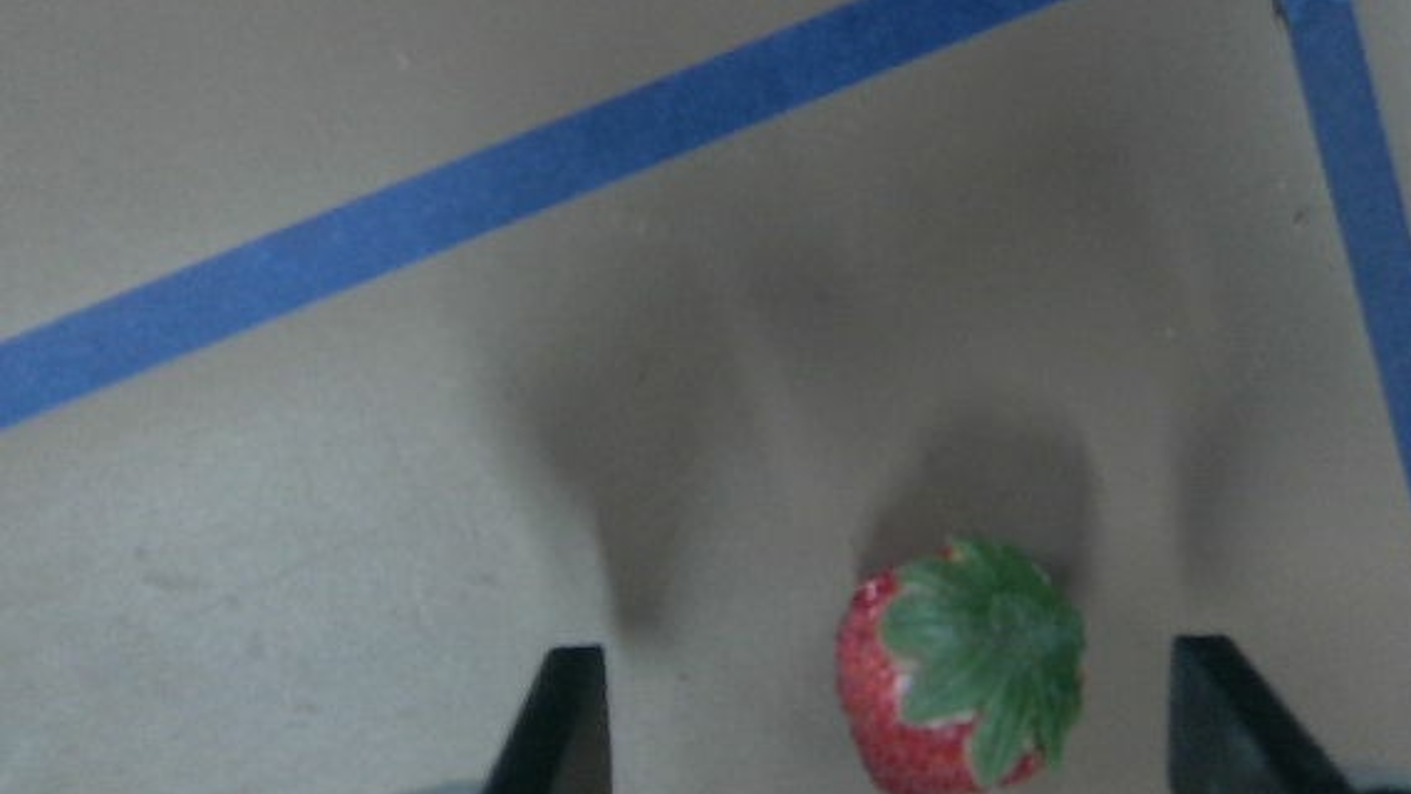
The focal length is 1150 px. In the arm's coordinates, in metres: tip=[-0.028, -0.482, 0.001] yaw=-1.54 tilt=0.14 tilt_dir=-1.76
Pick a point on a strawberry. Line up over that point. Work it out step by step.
Strawberry: pixel (960, 641)
Where the gripper would land: (884, 686)
Offset right in the picture ≈ 0.005 m
Offset up in the picture ≈ 0.015 m
Picture right, in the arm's axes = (cos(yaw), sin(yaw)) = (cos(-1.54), sin(-1.54)) = (0.031, -1.000)
Picture up, in the arm's axes = (-sin(yaw), cos(yaw)) = (1.000, 0.031)
Move = offset right * picture right + offset up * picture up = 0.005 * (0.031, -1.000) + 0.015 * (1.000, 0.031) = (0.015, -0.005) m
Goal = tip + move = (-0.028, -0.482) + (0.015, -0.005) = (-0.013, -0.487) m
Distance to move = sqrt(0.015^2 + (-0.005)^2) = 0.016 m
Lined up before moving (within 0.02 m)? 0.016 < 0.02, so yes
